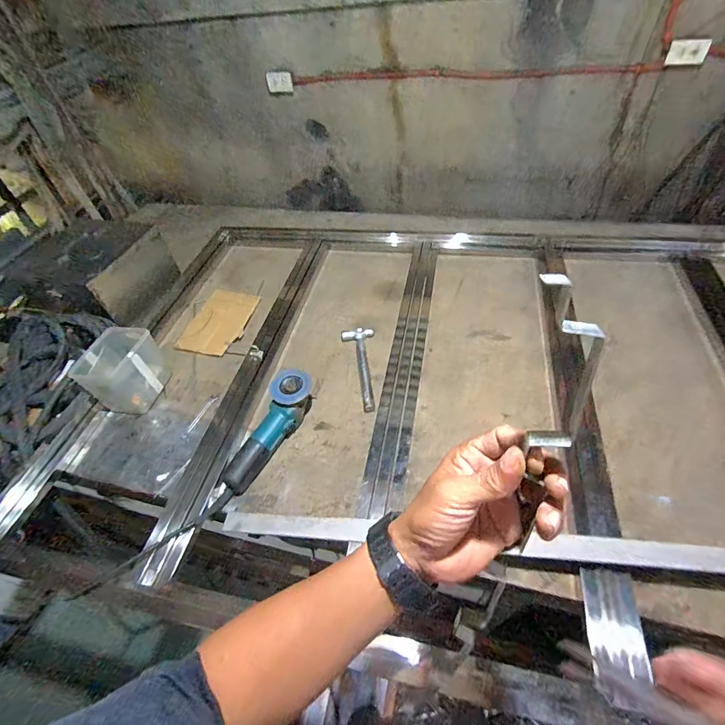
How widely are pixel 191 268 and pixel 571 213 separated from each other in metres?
1.700

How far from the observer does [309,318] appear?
115.3 centimetres

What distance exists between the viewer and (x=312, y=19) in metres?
1.588

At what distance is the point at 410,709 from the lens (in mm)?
1116

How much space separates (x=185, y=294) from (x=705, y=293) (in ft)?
5.007

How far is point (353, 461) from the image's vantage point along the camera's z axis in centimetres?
83.2

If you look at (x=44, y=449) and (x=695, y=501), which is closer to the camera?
(x=695, y=501)

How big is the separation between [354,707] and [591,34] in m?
2.391

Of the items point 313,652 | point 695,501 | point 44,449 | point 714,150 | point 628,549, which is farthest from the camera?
point 714,150

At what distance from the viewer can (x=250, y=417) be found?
0.924m

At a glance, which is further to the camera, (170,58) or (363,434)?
(170,58)

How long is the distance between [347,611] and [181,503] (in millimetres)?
600

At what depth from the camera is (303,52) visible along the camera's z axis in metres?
1.682

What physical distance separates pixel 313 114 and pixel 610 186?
141.4 cm

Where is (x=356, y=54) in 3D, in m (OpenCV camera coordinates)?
(-0.024, -1.317, 1.648)

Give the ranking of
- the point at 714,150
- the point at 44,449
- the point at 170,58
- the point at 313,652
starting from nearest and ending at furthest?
the point at 313,652 → the point at 44,449 → the point at 714,150 → the point at 170,58

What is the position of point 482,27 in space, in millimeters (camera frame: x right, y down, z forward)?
(462, -1287, 1479)

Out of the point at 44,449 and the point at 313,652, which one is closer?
the point at 313,652

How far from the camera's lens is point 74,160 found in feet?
5.995

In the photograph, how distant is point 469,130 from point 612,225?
0.776m

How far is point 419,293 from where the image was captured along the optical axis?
115.3 cm

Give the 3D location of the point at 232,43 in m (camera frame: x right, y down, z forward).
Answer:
(-0.571, -1.404, 1.692)

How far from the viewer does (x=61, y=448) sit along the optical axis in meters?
0.887
